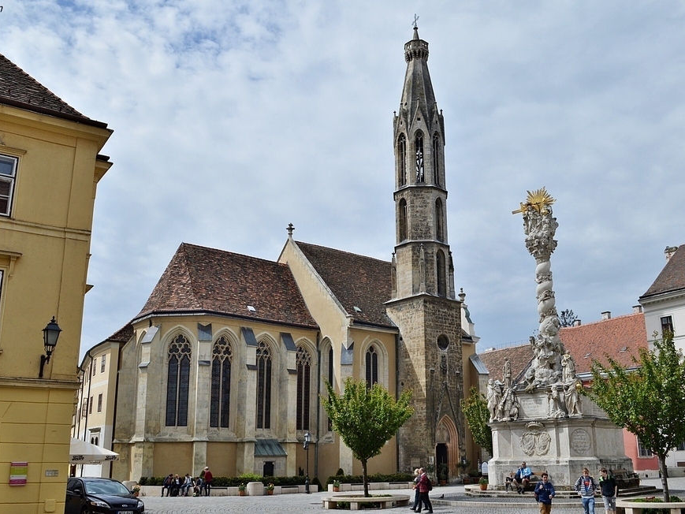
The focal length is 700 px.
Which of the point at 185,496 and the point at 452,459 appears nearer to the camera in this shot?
the point at 185,496

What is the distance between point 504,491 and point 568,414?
3.38m

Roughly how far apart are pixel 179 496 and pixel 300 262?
16.7 meters

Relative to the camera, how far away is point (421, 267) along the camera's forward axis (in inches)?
1579

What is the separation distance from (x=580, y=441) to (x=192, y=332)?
807 inches

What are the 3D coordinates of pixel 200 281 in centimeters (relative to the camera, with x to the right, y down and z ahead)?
(-774, 136, 3811)

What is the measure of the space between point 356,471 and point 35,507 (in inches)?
1010

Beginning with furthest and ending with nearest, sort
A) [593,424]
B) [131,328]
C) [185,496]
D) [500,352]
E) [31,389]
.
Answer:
[500,352] > [131,328] > [185,496] > [593,424] > [31,389]

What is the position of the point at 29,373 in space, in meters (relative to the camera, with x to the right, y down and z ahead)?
(-6.13, 2.28, 13.73)

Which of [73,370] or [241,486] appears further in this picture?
[241,486]

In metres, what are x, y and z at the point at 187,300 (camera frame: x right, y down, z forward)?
(-8.07, 2.28, 36.34)

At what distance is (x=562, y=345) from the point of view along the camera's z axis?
24221mm

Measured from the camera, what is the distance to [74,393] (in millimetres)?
14235

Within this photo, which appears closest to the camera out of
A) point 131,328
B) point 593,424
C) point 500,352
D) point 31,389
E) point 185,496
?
point 31,389

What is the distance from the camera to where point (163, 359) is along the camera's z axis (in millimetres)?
35288

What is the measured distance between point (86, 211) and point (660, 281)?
38.9 meters

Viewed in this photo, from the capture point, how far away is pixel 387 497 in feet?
77.2

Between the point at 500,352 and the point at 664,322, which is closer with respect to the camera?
the point at 664,322

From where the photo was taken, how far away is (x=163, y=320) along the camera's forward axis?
3576 centimetres

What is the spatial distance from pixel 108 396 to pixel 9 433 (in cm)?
2355

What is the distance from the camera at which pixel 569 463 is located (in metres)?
21.6

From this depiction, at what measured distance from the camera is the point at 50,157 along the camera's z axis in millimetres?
15067

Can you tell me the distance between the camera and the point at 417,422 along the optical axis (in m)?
38.6
